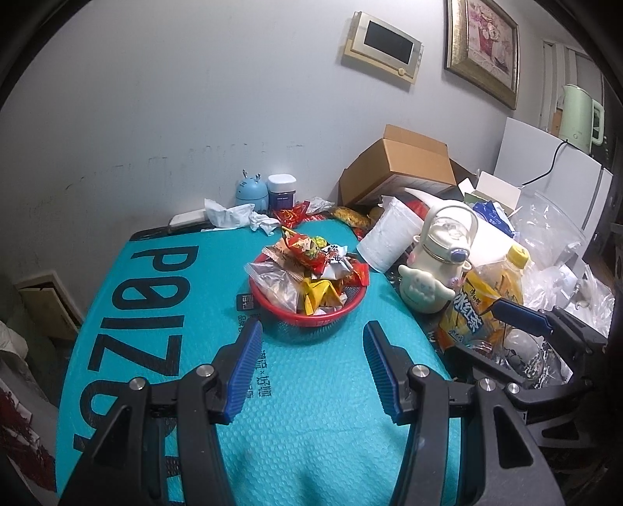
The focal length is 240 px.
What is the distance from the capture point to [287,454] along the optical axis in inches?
7.98

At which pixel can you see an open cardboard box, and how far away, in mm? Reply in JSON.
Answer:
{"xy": [405, 167], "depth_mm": 465}

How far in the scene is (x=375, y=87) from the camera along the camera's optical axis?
1.695ft

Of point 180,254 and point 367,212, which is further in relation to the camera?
point 367,212

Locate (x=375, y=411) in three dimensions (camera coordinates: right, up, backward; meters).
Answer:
(0.081, -0.185, -0.249)

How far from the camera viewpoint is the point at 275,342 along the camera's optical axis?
0.33 meters

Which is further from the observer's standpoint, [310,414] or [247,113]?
[247,113]

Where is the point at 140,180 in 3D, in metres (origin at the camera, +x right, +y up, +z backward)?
(-0.444, 0.218, -0.483)

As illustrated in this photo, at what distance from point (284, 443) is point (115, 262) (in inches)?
20.16

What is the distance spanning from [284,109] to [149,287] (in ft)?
1.66

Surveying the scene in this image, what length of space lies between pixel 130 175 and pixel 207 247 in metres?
0.31

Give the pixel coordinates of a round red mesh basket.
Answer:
(312, 317)

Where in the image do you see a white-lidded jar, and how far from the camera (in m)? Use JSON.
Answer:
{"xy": [281, 191], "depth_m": 0.576}

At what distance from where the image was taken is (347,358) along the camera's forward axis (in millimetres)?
313

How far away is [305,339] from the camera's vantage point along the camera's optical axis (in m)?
0.34

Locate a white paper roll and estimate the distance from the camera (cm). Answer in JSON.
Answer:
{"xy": [386, 243], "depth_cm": 42.3}

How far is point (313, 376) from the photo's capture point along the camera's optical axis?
0.29m

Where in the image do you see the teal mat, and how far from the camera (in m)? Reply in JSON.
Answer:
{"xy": [319, 436], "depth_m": 0.223}

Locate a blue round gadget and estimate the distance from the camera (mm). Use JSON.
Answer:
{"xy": [251, 193], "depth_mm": 548}

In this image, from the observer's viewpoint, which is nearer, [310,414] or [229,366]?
[229,366]

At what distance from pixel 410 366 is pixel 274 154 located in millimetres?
604

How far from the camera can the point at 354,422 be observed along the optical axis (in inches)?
9.38

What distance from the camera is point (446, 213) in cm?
36.1
